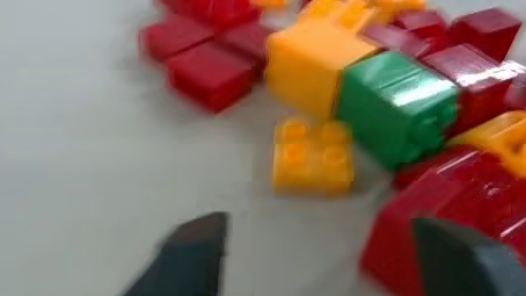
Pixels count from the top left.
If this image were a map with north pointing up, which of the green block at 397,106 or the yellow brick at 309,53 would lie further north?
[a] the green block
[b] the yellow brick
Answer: b
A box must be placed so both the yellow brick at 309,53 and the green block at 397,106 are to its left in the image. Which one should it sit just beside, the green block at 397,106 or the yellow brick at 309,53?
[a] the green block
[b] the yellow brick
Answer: a
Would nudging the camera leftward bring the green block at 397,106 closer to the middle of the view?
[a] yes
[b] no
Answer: b
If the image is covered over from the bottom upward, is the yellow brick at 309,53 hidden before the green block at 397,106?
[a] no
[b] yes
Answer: a
